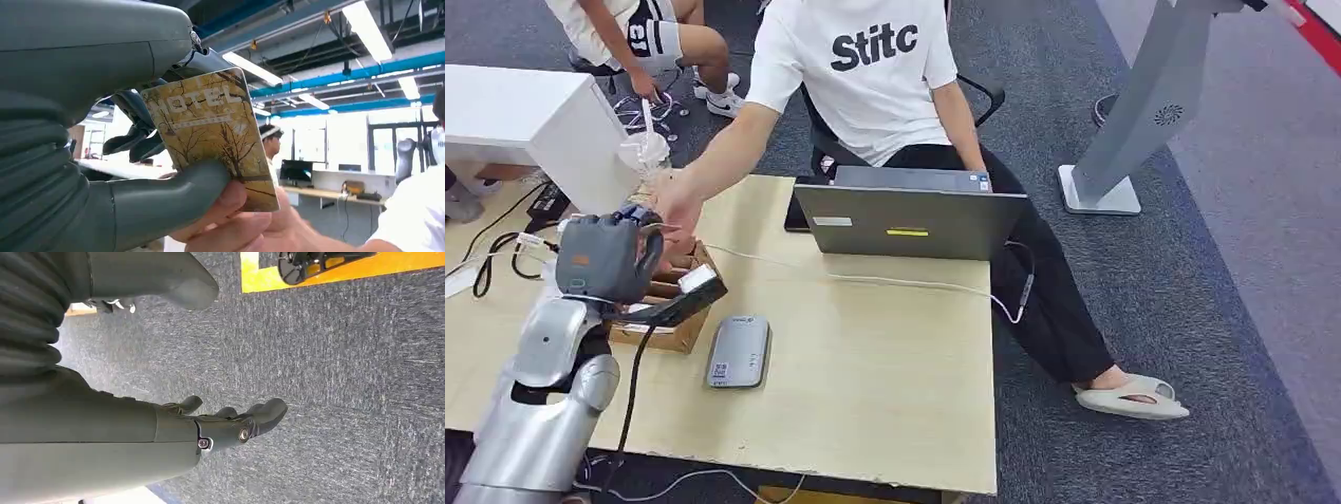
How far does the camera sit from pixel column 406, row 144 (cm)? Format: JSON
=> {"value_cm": 149}
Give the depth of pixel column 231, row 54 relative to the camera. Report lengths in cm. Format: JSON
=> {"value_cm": 307}
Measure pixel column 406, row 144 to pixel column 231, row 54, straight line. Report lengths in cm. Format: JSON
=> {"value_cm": 221}
